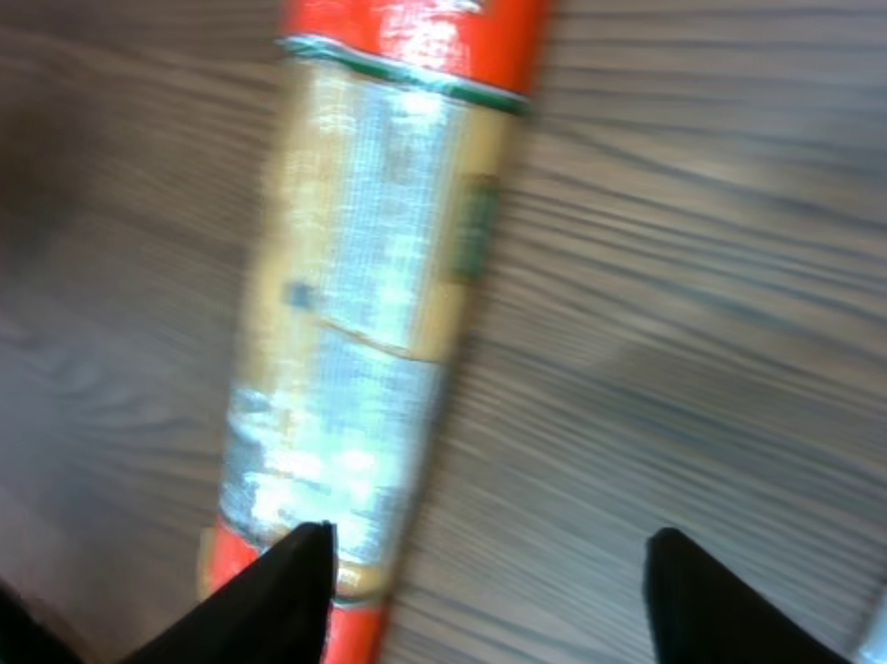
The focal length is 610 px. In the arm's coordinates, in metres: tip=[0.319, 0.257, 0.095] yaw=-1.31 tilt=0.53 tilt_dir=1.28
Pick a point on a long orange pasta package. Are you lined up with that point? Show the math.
Long orange pasta package: pixel (410, 68)
Going straight down, the gripper lands at: (644, 401)
Offset right in the image ≈ -0.059 m
Offset up in the image ≈ 0.096 m
Image right, in the arm's axes = (cos(yaw), sin(yaw)) = (cos(-1.31), sin(-1.31)) = (0.258, -0.966)
Image up, in the arm's axes = (-sin(yaw), cos(yaw)) = (0.966, 0.258)
Move = offset right × image right + offset up × image up = -0.059 × (0.258, -0.966) + 0.096 × (0.966, 0.258) = (0.078, 0.082) m
Goal = tip + move = (0.319, 0.257) + (0.078, 0.082) = (0.397, 0.339) m
Length of the move = √(0.078² + 0.082²) = 0.113 m
Lined up (within 0.02 m)? 0.113 ≥ 0.02, so no
